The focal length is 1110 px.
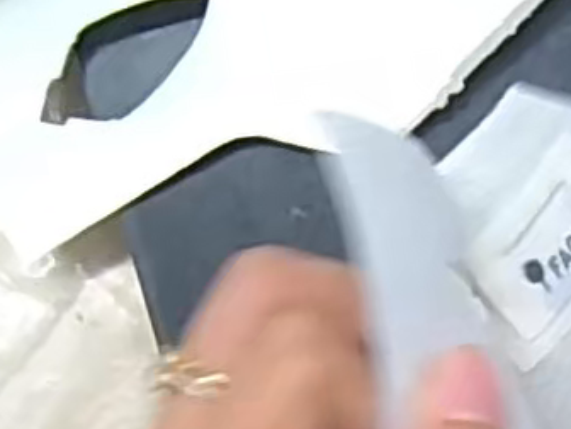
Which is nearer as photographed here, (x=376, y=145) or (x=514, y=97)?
(x=376, y=145)

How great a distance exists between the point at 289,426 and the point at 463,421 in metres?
0.029

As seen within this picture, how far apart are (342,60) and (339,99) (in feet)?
0.037

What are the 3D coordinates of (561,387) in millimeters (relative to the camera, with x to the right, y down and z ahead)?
(64, 40, 253)

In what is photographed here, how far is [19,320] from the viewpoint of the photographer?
0.375m

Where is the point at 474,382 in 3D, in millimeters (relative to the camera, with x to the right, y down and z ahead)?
(32, 29, 187)

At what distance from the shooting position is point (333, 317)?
18.6cm

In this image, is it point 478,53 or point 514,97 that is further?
point 478,53

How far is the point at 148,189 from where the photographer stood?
34.6 centimetres

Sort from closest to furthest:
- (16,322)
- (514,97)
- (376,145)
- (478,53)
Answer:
(376,145)
(514,97)
(478,53)
(16,322)

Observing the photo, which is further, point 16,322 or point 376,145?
point 16,322

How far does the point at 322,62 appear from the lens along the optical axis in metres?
0.332

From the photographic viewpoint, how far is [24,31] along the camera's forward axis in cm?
34.8

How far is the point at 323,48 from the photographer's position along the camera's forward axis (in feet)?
1.088

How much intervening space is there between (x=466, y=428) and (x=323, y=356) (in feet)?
0.087

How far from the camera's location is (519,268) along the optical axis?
0.831 ft

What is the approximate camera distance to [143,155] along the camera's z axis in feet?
1.136

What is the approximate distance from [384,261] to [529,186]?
7.8cm

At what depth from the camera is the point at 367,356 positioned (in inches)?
7.31

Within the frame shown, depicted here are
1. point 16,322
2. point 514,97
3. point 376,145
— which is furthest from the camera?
point 16,322

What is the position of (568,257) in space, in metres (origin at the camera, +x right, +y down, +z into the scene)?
(0.067, 0.010, 0.259)

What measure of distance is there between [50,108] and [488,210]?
159 millimetres

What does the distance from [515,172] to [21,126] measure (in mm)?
166
